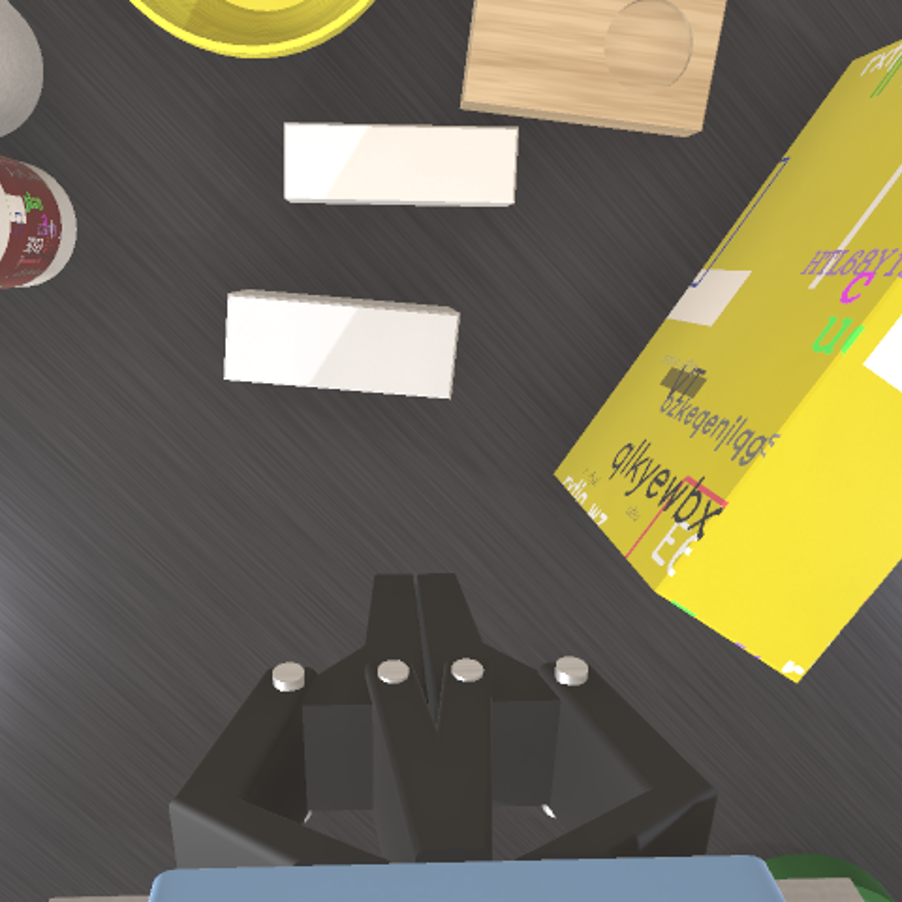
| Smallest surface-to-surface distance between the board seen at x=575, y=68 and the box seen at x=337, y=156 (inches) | 0.3 |
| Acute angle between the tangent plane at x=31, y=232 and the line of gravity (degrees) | 0 |
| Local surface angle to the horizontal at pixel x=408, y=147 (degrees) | 0 |
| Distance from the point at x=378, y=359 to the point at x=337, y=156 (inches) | 2.7 |
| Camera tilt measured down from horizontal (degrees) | 76 |
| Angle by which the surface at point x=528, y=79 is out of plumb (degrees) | 90 |
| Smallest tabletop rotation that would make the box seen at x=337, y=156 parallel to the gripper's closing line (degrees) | 2 |
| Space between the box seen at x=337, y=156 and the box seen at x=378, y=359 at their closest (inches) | 1.2 |
